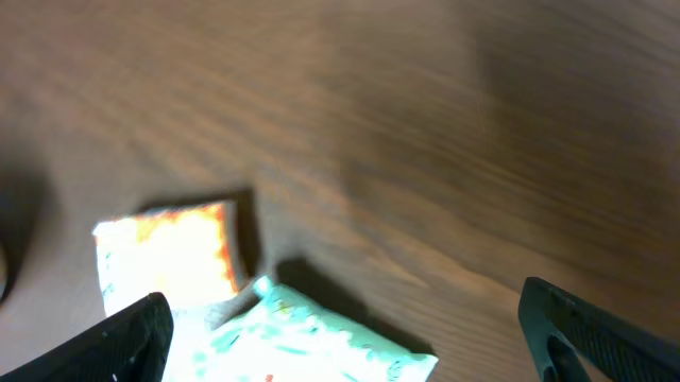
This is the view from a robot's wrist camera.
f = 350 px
Direction to move the gripper sideways, toward the orange packet at (170, 249): left.
Since the mint-and-white packet at (318, 340) won't move, the orange packet at (170, 249) must go to the right in the image to meet it.
In image terms, the vertical direction the mint-and-white packet at (318, 340) must move to reach the orange packet at (170, 249) is up.
